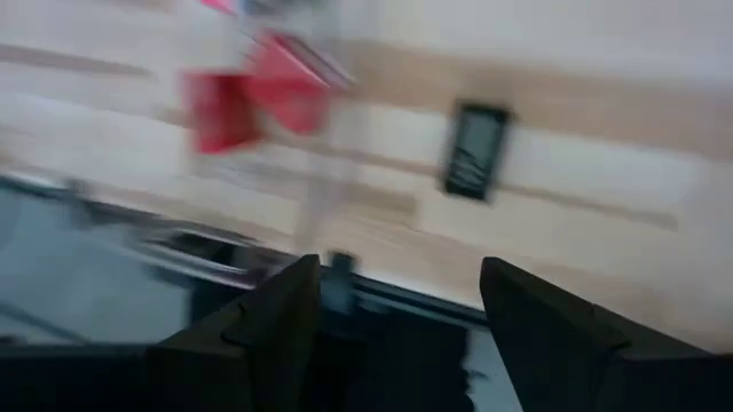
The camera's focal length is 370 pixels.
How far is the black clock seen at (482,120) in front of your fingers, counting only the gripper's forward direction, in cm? 14.3 cm
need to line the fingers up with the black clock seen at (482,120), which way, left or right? Right
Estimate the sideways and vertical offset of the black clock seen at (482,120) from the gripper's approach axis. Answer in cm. 6.3 cm right, 2.5 cm up
